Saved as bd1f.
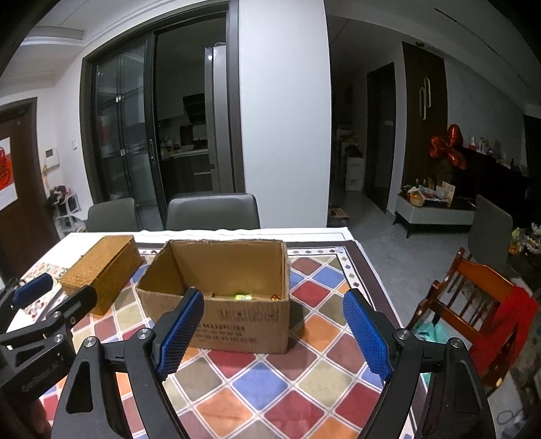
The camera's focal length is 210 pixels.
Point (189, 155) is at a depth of 326 cm.
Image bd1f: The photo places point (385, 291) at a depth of 42 cm.
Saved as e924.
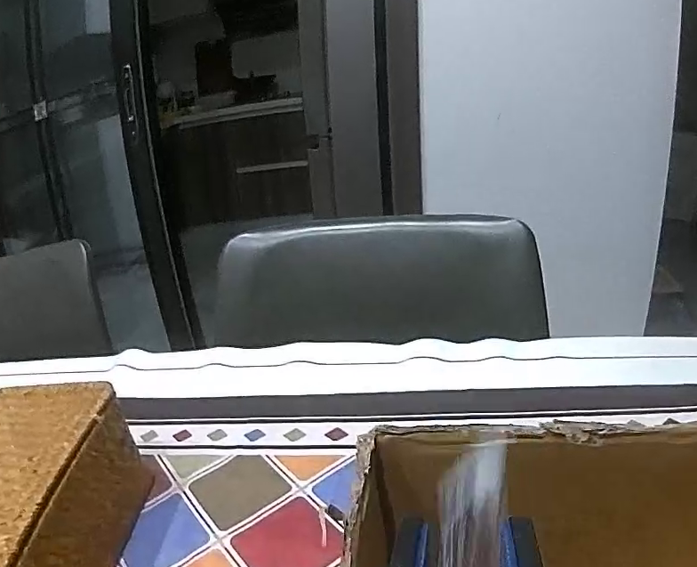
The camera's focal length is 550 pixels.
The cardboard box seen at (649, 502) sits 20 cm from the camera.
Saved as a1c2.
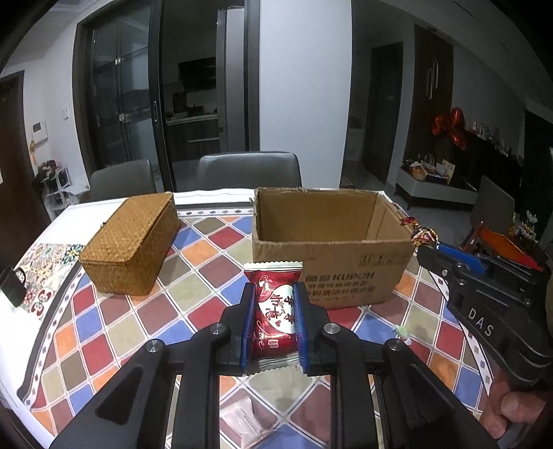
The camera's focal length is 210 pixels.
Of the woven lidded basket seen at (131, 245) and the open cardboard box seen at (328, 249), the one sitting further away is the woven lidded basket.
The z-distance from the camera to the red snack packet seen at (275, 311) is 10 cm.
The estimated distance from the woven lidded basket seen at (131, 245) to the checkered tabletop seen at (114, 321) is 15 cm.
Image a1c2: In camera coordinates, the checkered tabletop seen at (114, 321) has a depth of 29 cm.
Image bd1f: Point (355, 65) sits 269 cm from the camera.
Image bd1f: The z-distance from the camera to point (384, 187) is 260 cm.
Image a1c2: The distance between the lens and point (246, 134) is 133 cm.
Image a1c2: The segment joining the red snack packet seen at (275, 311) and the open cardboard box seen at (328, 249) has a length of 16 cm.
